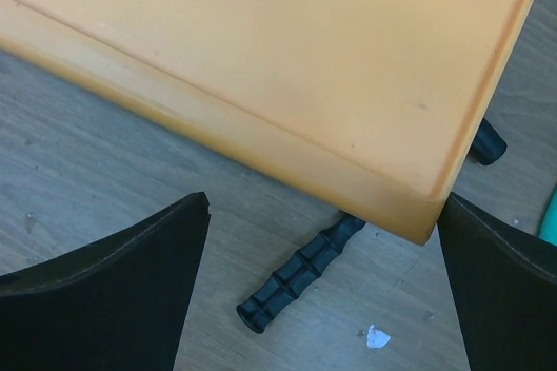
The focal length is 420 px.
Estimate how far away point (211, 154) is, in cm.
27.1
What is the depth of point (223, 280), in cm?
26.8
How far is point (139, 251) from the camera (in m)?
0.099
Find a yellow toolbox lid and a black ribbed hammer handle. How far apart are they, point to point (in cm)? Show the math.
Yellow toolbox lid: pixel (262, 19), depth ≈ 13.3 cm
Black ribbed hammer handle: pixel (298, 277), depth ≈ 26.4 cm
Offset across the image ≈ 12.4 cm
Depth offset = 26.4 - 13.3 = 13.1 cm
Distance = √(offset across the image² + depth offset²) = √(12.4² + 13.1²) = 18.0 cm
